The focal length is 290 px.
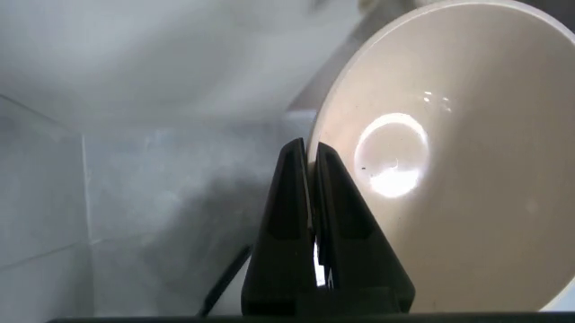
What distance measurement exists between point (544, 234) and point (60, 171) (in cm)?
66.8

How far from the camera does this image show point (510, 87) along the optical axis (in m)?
0.147

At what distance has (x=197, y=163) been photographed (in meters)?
0.702

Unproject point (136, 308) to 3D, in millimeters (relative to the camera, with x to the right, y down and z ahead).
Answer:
(-332, 314, 644)

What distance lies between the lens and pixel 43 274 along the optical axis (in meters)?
0.452

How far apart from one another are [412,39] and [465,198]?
99mm

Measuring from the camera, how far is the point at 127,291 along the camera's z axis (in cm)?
64.1

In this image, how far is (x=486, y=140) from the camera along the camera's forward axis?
0.540 ft

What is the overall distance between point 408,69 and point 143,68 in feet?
0.913

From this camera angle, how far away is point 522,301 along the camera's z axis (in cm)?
13.8

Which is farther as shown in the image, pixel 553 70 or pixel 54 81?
pixel 54 81

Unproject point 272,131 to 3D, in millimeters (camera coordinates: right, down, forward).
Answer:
(-35, -91, 764)

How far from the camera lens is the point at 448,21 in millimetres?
121

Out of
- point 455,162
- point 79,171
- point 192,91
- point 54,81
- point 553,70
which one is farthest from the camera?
point 79,171

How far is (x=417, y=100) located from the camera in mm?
166

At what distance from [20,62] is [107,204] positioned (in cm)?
44.4

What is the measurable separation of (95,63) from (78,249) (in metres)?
0.456

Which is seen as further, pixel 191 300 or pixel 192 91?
pixel 191 300

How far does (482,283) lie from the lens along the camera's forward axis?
149mm

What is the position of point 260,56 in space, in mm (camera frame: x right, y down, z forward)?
(-29, -124, 328)

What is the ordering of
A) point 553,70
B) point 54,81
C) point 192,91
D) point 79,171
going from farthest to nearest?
1. point 79,171
2. point 192,91
3. point 54,81
4. point 553,70

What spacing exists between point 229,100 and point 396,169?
34.9 cm

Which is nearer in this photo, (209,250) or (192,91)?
(192,91)
